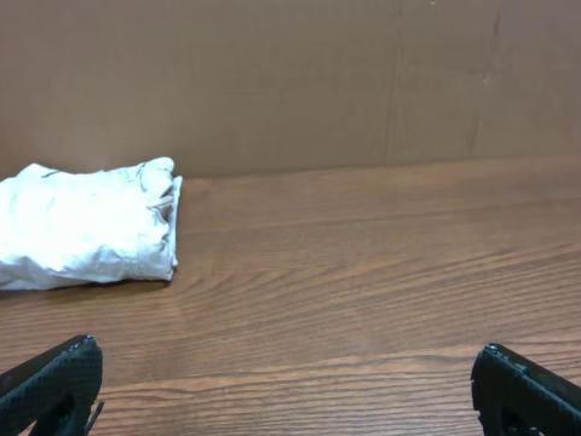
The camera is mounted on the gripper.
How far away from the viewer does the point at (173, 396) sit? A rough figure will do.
Around 0.28 meters.
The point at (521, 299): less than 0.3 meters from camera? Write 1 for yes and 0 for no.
0
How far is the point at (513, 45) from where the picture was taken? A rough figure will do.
It's about 0.56 meters away.
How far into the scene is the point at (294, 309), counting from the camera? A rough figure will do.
0.35 meters or so.
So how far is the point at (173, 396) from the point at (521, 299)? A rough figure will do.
~0.31 meters
